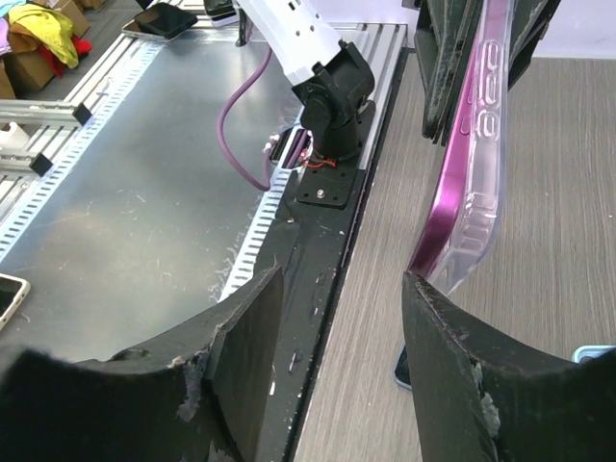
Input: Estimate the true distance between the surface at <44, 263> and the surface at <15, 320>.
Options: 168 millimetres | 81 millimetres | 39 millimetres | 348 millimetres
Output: 81 millimetres
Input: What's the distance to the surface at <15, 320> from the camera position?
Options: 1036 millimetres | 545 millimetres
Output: 545 millimetres
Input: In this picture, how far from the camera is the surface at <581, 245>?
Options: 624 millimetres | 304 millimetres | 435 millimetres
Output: 435 millimetres
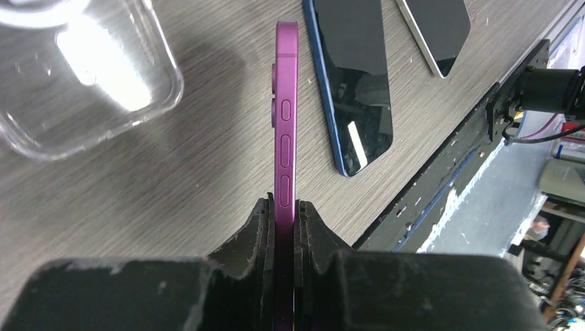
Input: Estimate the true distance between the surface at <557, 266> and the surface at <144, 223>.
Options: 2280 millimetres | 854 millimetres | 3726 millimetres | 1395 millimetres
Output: 3726 millimetres
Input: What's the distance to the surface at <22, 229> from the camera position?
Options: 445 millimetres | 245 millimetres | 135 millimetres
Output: 135 millimetres
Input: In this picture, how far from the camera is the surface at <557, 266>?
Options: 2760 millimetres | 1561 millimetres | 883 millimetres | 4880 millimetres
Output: 2760 millimetres
